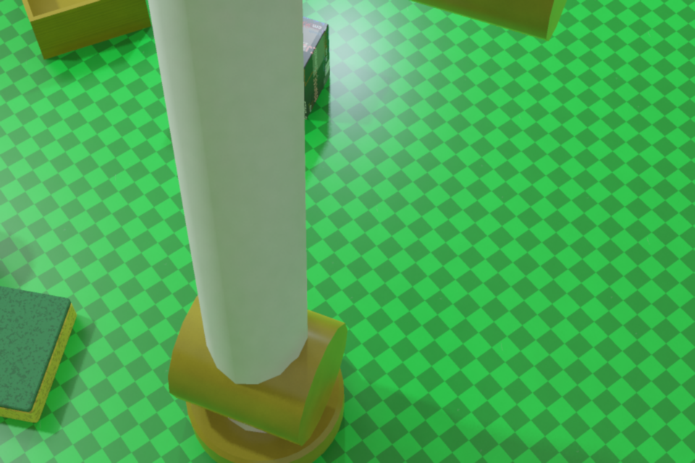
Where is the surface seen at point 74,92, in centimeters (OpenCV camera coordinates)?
(-28.3, -14.4, 114.2)

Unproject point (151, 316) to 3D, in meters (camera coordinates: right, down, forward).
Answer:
(-0.179, 0.078, 1.008)

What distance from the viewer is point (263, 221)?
663 millimetres

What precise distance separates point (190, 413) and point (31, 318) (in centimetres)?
17.2

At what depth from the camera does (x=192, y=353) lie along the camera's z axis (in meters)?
0.842

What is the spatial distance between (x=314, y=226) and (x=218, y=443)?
24.4 cm

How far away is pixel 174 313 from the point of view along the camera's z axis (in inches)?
39.73

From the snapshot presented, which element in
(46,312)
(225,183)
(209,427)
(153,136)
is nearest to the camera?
(225,183)

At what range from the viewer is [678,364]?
98.1 cm

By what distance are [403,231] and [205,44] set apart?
1.765 ft

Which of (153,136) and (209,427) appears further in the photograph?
(153,136)

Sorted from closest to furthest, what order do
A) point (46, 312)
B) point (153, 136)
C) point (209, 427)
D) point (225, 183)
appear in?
1. point (225, 183)
2. point (209, 427)
3. point (46, 312)
4. point (153, 136)

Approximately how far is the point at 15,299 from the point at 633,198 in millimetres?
589

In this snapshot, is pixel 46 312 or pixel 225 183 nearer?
pixel 225 183

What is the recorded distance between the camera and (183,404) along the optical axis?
3.159 ft

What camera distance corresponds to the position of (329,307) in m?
1.011

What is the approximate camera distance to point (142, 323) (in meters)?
1.004

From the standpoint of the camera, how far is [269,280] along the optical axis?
2.356 feet

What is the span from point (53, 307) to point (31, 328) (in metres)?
0.027

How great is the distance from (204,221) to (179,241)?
385 mm

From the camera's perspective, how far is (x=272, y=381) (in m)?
0.829

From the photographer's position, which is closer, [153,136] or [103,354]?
[103,354]

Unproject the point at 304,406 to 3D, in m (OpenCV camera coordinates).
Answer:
(-0.032, 0.132, 0.826)
